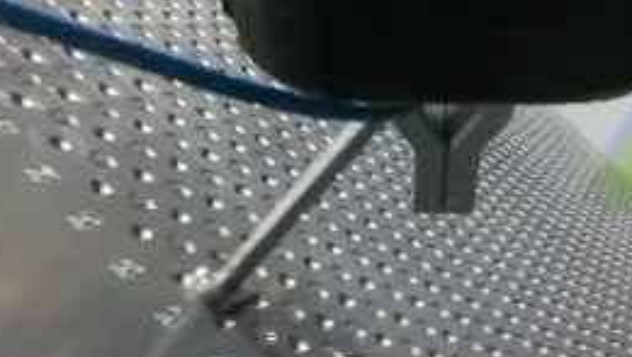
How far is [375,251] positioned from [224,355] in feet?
0.376

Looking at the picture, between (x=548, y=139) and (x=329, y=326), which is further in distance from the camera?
(x=548, y=139)

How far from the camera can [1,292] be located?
0.197m

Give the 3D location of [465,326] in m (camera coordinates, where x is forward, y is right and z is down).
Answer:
(0.328, 0.067, 0.066)

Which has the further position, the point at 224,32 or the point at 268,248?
the point at 224,32

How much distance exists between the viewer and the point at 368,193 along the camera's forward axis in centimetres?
36.4

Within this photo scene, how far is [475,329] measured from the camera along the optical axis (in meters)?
0.332

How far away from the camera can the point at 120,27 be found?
33.0cm

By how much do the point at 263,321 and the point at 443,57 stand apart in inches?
6.99

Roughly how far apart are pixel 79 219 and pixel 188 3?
0.191 metres

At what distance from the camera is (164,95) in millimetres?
312

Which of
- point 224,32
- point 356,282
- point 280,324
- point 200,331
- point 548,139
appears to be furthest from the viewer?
point 548,139

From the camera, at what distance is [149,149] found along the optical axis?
0.280 meters

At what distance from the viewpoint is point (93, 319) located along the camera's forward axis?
0.684 ft

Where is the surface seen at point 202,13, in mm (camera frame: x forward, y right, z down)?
(394, -59, -87)

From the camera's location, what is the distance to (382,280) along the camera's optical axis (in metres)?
0.314

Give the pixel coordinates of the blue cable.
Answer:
(88, 40)

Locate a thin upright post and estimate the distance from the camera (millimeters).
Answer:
[285, 212], 228 millimeters

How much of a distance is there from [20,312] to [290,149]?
0.556ft
